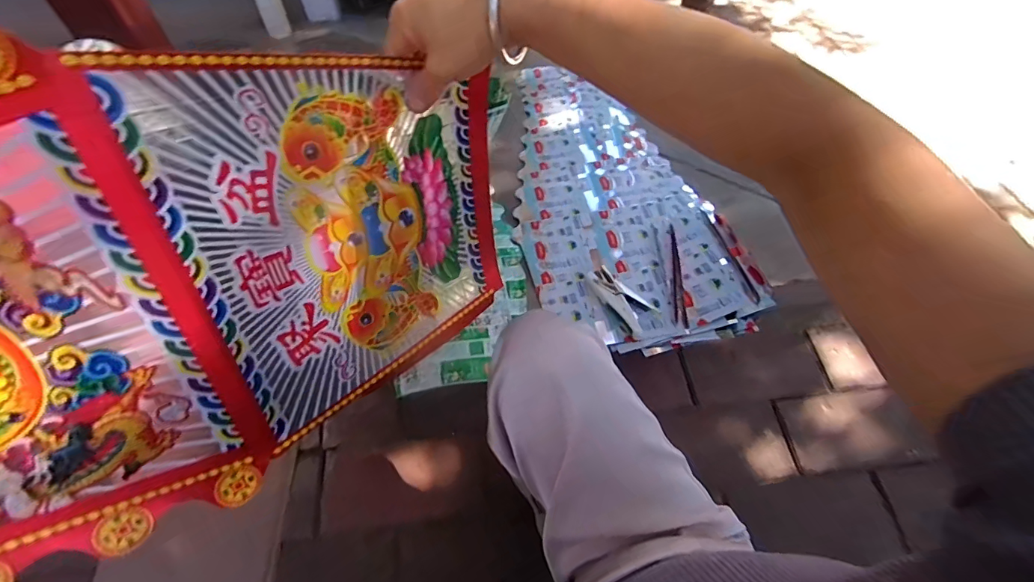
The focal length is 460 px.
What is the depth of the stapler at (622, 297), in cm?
92.3
